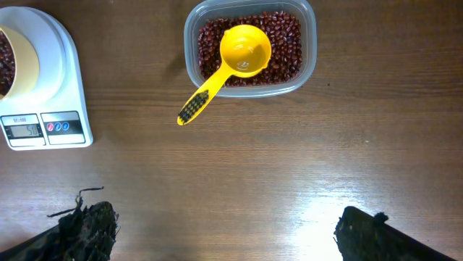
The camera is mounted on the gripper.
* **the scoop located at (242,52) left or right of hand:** Right
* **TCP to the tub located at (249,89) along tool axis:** 8.6 inches
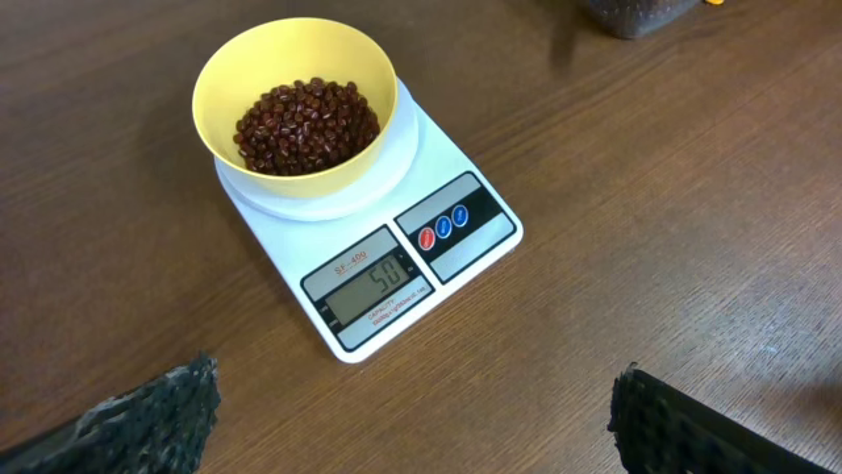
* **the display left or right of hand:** Left
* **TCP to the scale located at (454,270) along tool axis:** 6.9 inches
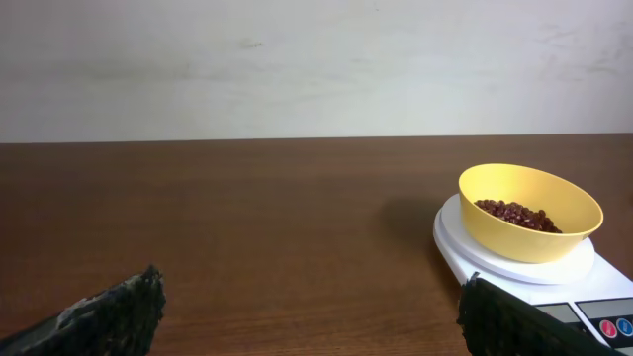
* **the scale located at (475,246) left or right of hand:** Right
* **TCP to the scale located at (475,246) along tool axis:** 7.1 inches
